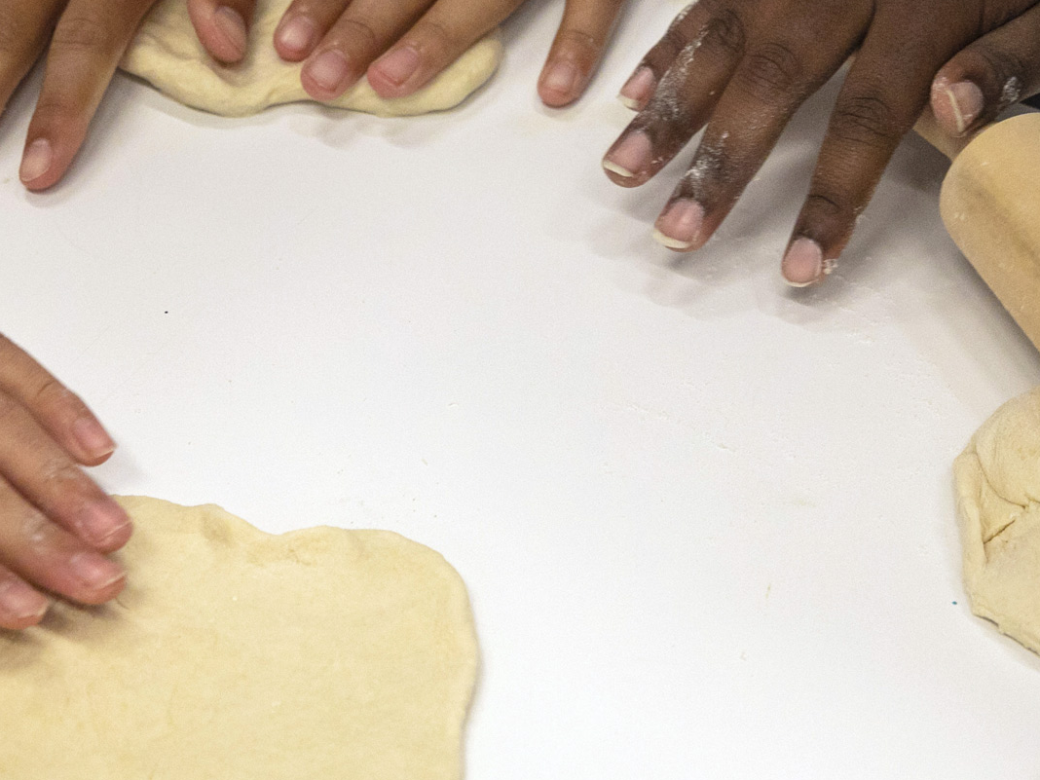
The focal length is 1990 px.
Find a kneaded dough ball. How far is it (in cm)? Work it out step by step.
Pixel: (271, 68)
Endpoints: (134, 39), (500, 63)
Size in the image = √((500 - 134)² + (63 - 39)²) = 367 px
Real size ≈ 12.7 cm
Depth = focal length · real size / size in the image = 1990 · 12.7 / 367 = 68.9 cm
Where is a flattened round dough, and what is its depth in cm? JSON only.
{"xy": [181, 718], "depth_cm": 53.2}
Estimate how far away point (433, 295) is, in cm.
63.0
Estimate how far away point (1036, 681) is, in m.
0.55
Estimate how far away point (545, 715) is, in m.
0.54
